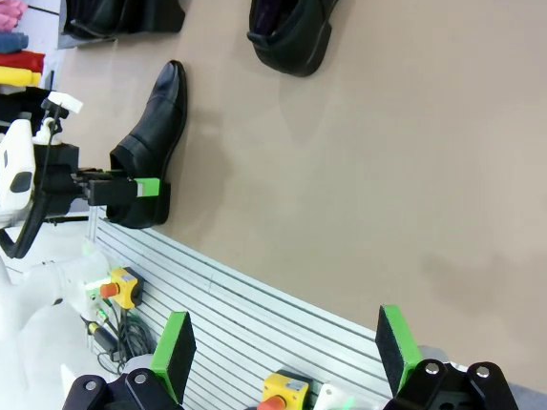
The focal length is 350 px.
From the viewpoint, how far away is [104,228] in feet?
3.00

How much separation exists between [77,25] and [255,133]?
0.35 m

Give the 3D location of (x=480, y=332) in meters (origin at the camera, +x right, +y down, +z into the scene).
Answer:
(0.224, 0.136, 0.311)

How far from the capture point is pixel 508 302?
296 millimetres

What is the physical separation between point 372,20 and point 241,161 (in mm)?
254

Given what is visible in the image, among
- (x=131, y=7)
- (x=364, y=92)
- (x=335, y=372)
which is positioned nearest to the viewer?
(x=364, y=92)

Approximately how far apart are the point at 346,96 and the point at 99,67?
59.3 cm

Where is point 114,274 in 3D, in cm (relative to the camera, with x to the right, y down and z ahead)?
(-40.3, 17.2, 80.2)

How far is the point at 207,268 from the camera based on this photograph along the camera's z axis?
697mm

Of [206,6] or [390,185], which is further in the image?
[206,6]

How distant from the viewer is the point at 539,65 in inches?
10.49

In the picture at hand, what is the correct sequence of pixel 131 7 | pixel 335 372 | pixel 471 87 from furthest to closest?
pixel 335 372
pixel 131 7
pixel 471 87

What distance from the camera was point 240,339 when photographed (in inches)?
25.98

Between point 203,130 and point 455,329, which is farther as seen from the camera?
point 203,130

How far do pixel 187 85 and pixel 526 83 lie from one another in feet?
1.55

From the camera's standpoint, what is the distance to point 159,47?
1.854 feet

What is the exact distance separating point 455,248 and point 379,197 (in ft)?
0.33

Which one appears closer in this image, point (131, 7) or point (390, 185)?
point (390, 185)

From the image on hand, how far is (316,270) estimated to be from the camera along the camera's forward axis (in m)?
0.42

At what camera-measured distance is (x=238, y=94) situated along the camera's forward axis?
47.2 cm

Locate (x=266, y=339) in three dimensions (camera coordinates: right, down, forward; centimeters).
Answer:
(-1.3, 25.5, 62.4)

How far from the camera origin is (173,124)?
0.50m

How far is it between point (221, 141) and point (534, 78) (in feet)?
1.34
